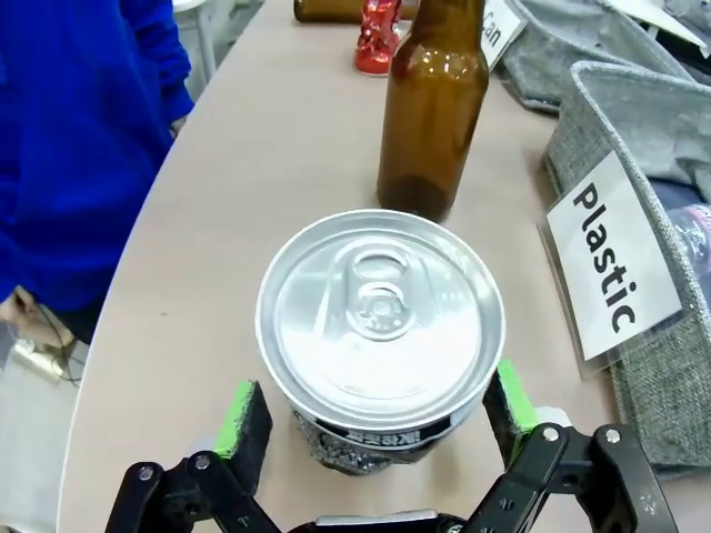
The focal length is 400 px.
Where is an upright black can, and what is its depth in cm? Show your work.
Location: (381, 322)
Opposite edges: (325, 217), (441, 440)
Apparent span = √((441 - 325)² + (440 - 217)²) = 251 px
Real span ≈ 5.7 cm
Depth = focal length · real span / apparent span = 400 · 5.7 / 251 = 9.1 cm
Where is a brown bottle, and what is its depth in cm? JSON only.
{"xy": [432, 111], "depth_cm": 19.1}
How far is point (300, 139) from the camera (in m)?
0.313
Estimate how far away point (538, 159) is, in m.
0.315
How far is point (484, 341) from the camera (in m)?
0.085
